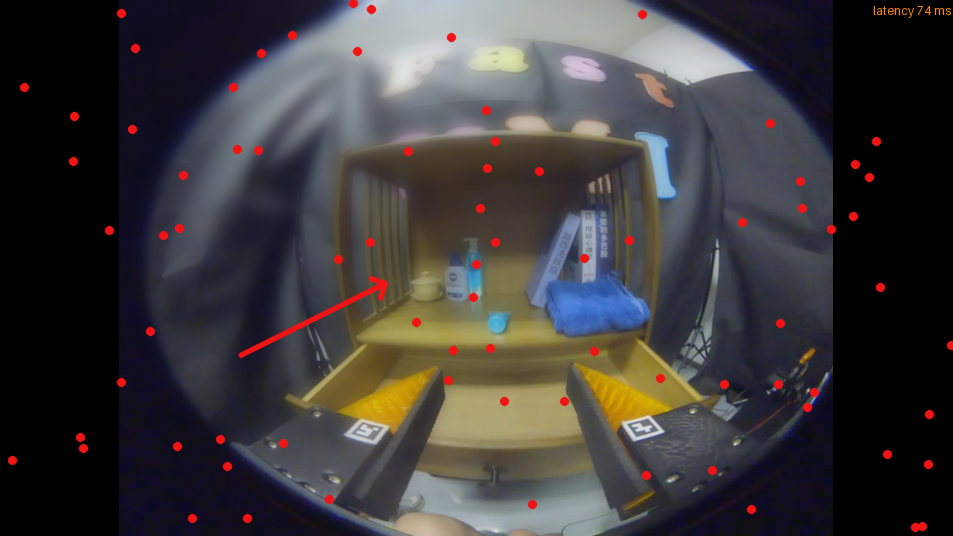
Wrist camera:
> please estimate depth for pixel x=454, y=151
42.4 cm
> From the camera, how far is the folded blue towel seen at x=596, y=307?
35.6 cm
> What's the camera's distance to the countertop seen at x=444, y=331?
43.6 cm
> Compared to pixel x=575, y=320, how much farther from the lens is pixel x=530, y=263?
35.3 cm
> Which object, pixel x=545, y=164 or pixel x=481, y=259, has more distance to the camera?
Pixel x=481, y=259
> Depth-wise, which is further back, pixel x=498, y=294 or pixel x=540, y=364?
Pixel x=498, y=294
